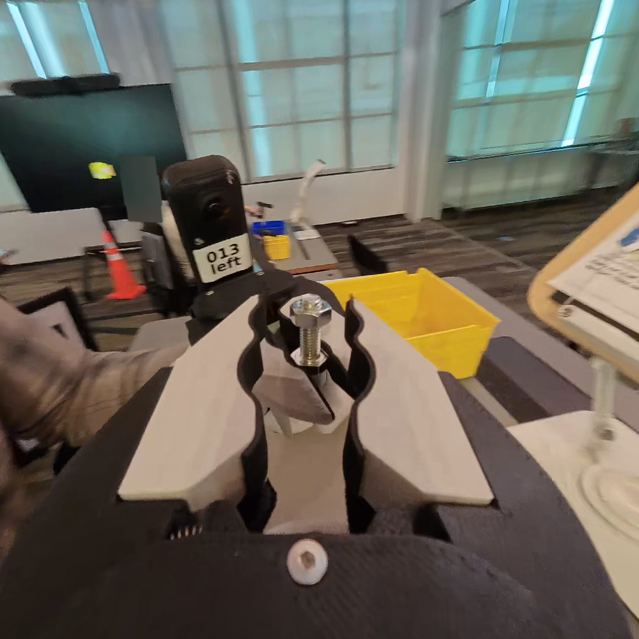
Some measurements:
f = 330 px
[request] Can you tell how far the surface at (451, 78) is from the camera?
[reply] The depth is 15.0 ft.
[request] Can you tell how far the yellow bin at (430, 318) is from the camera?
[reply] The depth is 2.0 ft.
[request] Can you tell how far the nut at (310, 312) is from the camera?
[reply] The depth is 0.5 ft.
